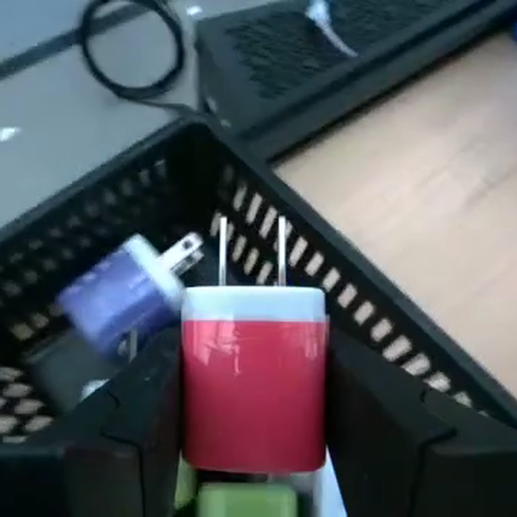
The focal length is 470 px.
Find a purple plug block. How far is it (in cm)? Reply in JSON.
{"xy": [115, 292], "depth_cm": 14.4}
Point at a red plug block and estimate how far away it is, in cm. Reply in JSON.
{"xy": [254, 361], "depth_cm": 8.2}
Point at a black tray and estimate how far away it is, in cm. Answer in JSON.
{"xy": [28, 308], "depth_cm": 15.3}
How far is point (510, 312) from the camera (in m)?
0.175
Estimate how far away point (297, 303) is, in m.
0.085
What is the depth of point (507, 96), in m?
0.221
